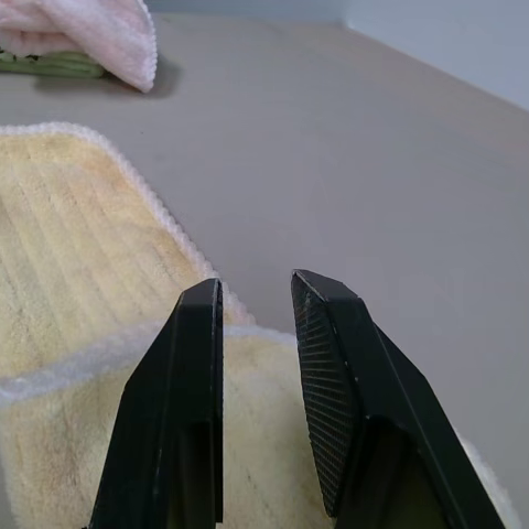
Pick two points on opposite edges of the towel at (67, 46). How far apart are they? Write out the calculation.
Physical size ≈ 13.7 cm
Endpoints: (2, 46), (155, 46)
Size in pixels = 155 - 2 = 153 px
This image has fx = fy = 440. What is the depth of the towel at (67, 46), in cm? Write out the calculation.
Distance = focal length × physical size / size in pixels = 440 × 13.7 / 153 = 39.4 cm
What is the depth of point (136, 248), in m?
0.23
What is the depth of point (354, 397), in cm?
6.2
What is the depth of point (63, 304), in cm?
19.5
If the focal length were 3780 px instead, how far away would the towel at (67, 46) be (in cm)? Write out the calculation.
Distance = focal length × physical size / size in pixels = 3780 × 13.7 / 153 = 338.5 cm
